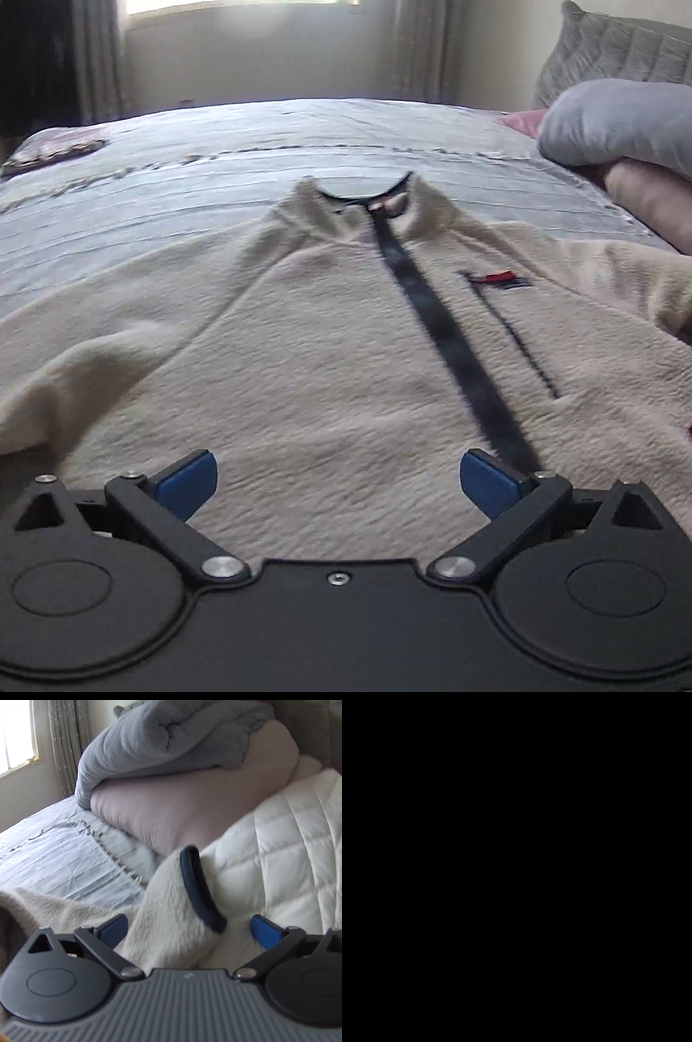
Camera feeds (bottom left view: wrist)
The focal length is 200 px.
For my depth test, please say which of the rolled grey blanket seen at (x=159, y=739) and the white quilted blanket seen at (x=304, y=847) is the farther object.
The rolled grey blanket
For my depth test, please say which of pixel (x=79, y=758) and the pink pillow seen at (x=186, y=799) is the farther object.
Pixel (x=79, y=758)
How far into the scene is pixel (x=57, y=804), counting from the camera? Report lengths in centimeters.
111cm
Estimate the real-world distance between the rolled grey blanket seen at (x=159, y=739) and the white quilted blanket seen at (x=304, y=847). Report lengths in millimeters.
237mm
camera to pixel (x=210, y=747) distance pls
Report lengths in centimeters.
25cm
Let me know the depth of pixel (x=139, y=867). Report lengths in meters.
0.33m
